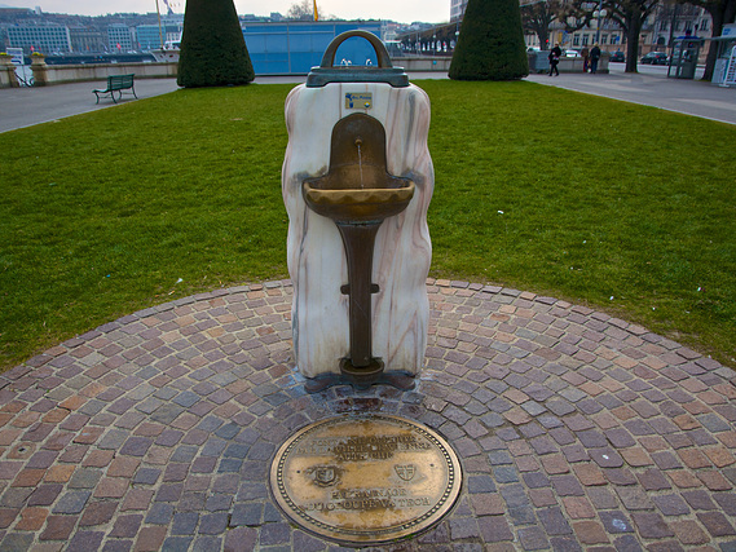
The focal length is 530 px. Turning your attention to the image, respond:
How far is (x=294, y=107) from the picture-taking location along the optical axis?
324 cm

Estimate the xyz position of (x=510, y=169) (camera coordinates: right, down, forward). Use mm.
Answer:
(2555, -1905, 9554)

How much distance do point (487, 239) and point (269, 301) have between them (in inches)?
115

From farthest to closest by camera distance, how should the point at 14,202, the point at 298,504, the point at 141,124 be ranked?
the point at 141,124 → the point at 14,202 → the point at 298,504

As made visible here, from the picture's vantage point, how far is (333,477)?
3073 millimetres

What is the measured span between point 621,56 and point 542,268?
62546 mm

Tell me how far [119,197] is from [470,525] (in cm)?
755

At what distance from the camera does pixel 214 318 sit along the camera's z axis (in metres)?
4.91

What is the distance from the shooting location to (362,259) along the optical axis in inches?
137

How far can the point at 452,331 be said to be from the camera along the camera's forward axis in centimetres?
472

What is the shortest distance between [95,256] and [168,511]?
4.28 metres

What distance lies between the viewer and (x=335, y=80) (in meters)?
3.22

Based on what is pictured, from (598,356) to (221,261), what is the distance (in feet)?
13.2

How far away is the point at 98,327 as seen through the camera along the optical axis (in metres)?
4.77

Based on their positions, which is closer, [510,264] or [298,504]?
[298,504]

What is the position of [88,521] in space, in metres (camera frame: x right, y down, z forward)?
(-1.48, 1.30, 2.80)

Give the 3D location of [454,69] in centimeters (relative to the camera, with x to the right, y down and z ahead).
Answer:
(372, -889, 2281)

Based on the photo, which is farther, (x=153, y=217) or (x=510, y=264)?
(x=153, y=217)

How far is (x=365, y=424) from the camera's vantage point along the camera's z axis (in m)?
3.50

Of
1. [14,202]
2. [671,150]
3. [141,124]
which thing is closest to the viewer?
[14,202]

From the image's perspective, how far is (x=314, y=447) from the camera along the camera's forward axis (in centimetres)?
330

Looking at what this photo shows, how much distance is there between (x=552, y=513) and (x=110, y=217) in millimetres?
6891
